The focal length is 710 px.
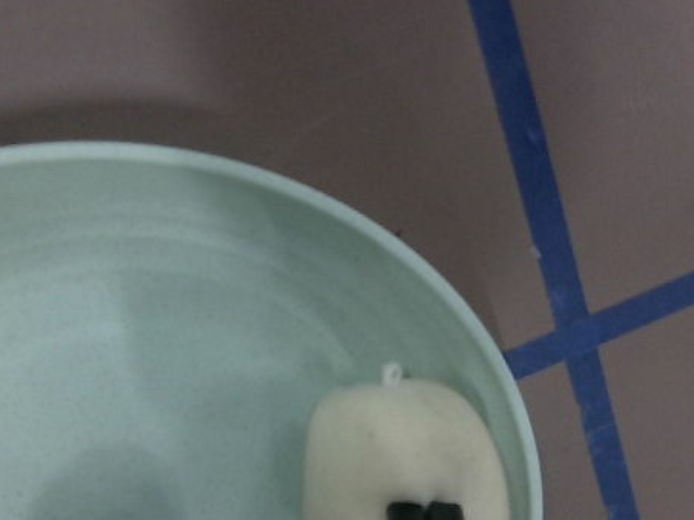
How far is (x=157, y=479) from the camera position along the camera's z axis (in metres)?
0.176

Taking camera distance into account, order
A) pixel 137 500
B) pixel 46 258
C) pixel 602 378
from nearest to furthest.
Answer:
pixel 46 258, pixel 137 500, pixel 602 378

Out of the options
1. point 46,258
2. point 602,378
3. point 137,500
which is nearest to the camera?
point 46,258

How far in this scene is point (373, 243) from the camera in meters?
0.149

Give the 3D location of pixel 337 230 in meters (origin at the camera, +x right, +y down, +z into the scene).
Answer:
(-0.002, -0.006, 0.150)

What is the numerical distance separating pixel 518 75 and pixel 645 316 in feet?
0.252

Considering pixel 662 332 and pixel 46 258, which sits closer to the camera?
pixel 46 258

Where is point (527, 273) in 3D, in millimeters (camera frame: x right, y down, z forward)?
(47, 4, 184)

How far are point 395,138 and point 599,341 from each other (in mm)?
81

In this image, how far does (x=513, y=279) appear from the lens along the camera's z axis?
18.4 centimetres

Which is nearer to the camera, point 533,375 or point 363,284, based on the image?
point 363,284

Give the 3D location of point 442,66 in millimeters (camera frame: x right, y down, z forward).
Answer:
(22, -45, 167)

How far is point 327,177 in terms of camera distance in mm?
168

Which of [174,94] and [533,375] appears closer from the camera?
[174,94]

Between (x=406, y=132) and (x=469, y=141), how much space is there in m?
0.016

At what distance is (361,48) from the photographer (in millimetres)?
162

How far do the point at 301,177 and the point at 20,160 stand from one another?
60 millimetres

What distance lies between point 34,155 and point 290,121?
0.056 metres

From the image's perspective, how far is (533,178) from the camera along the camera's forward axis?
0.583 feet

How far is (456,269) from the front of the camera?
0.180 metres

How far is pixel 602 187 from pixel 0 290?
0.146 meters

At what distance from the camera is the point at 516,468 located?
17.1 centimetres

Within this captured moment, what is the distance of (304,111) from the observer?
0.536 feet
